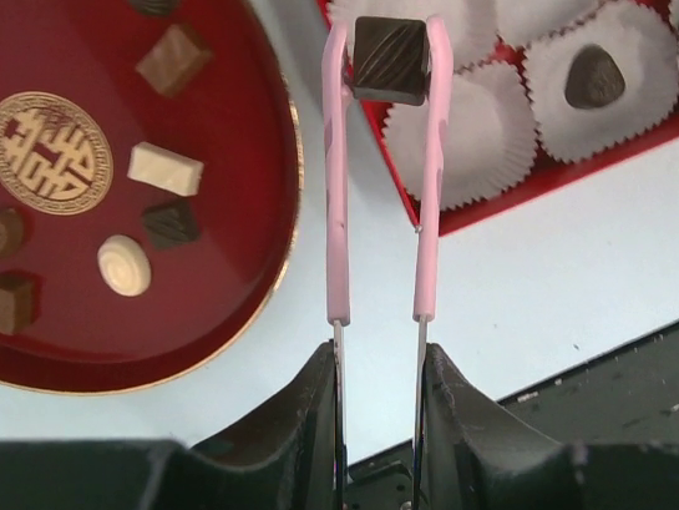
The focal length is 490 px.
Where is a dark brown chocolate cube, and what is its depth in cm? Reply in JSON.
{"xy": [390, 48], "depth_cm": 15.5}
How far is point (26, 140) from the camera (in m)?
0.28
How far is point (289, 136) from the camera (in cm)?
27.0
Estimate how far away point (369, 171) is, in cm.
29.7
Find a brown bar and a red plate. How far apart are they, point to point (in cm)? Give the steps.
Brown bar: at (180, 54), depth ~ 25.2 cm
Red plate: at (69, 41), depth ~ 26.3 cm
Offset in the image plane ~ 6.6 cm
Depth offset = 26.3 - 25.2 = 1.1 cm
Total distance = sqrt(offset in the image plane**2 + depth offset**2) = sqrt(6.6**2 + 1.1**2) = 6.7 cm
